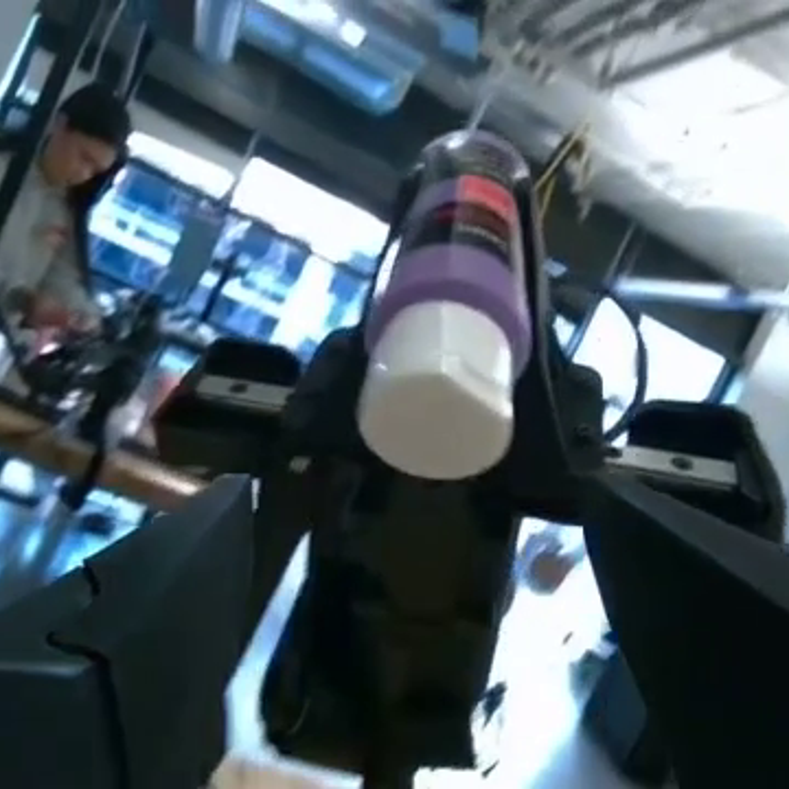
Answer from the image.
### Tell me how wide the white cap @ 439,384 is.
2.7 cm

### Checking: how far is the white cap @ 439,384 from my camera right now?
12.8 cm

